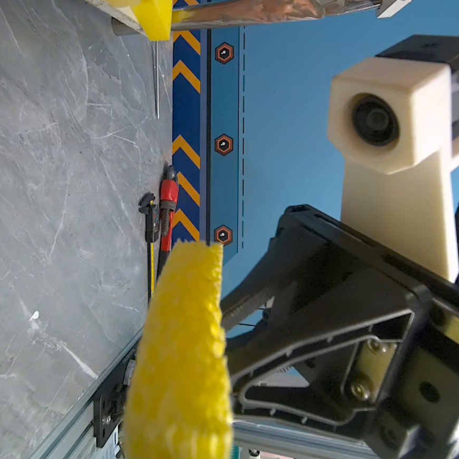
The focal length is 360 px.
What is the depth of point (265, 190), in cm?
80.7
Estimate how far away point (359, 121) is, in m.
0.135
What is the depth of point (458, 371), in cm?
12.8
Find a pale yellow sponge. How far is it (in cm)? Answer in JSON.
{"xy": [177, 422], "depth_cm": 6.2}
